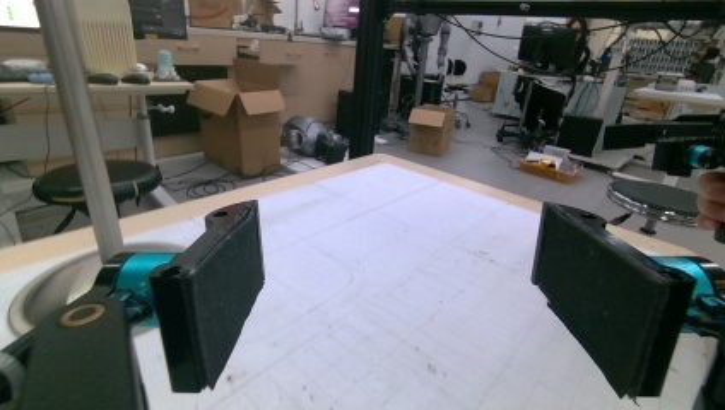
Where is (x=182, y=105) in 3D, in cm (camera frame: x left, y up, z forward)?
(124.5, 68.8, 254.6)

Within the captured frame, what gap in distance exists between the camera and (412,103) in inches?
151.20

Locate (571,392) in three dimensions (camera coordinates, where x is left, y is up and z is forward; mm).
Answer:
(-154, -138, 270)

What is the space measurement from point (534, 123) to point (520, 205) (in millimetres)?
3843

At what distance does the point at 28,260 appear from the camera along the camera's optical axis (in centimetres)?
36.8

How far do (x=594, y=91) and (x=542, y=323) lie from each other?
12.395ft

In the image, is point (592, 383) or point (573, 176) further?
point (573, 176)

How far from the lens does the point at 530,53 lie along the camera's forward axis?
3.471 m

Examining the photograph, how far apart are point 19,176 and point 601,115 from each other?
160.36 inches

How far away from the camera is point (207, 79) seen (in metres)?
2.606

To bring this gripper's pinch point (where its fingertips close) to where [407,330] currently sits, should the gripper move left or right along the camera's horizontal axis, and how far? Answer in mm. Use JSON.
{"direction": "right", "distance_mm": 29}

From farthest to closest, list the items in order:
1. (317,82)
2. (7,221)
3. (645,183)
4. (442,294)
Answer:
(317,82) → (7,221) → (645,183) → (442,294)

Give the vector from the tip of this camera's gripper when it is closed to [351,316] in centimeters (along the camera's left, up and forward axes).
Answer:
(2.0, -9.1, 21.2)

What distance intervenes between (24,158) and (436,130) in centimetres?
254.8

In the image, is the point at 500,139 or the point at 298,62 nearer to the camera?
the point at 298,62

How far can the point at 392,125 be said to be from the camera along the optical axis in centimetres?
373.2

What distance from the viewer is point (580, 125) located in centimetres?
312.6

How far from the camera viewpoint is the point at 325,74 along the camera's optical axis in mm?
3250

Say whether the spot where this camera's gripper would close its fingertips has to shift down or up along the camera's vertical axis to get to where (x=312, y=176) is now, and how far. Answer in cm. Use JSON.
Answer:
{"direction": "up", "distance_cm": 5.6}

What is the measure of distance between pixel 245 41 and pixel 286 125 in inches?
26.81

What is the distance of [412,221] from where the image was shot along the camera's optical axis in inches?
20.07

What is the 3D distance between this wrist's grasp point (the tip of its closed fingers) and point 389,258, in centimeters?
30.9

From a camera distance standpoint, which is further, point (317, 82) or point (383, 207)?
point (317, 82)

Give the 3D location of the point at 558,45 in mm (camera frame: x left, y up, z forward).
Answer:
(-1757, 1434, 3310)

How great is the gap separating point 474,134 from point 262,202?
12.529 ft

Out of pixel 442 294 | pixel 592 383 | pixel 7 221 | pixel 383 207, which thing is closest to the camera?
pixel 592 383

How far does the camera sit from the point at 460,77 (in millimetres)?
5121
